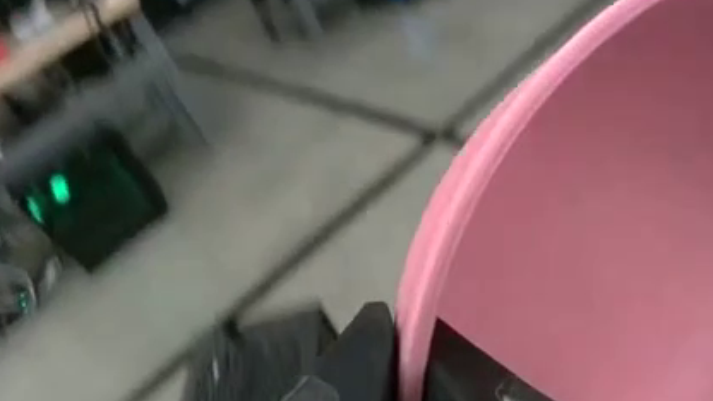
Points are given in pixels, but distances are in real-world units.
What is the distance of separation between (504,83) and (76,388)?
2281 mm

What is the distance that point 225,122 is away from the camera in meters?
3.632

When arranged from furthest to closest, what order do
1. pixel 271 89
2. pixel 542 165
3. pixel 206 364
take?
pixel 271 89 > pixel 206 364 > pixel 542 165

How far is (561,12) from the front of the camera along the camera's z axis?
286.4 cm

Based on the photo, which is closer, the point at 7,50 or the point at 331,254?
the point at 331,254

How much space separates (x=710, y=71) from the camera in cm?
13.1

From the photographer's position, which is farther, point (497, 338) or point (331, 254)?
point (331, 254)

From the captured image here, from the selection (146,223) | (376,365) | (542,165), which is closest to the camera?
(376,365)

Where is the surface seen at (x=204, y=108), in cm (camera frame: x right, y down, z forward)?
(-107.1, -64.2, 392.3)

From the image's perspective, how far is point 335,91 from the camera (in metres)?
3.276

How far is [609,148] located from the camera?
0.442 ft

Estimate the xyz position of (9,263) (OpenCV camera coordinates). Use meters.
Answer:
(-1.967, 0.353, 3.053)

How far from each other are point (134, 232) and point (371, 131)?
4.512 ft

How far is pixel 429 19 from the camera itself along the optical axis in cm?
351.3

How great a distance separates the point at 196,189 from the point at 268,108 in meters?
0.743

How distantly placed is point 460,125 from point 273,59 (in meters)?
2.034

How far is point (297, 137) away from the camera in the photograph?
10.060ft

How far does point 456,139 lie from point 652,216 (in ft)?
7.664

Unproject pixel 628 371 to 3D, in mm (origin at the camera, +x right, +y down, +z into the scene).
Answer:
(74, 46, 149)

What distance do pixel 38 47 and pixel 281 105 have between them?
1339 mm

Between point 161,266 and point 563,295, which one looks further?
point 161,266

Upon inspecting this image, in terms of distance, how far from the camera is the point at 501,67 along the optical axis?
271.0cm

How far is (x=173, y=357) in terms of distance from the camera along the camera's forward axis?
2.087 meters
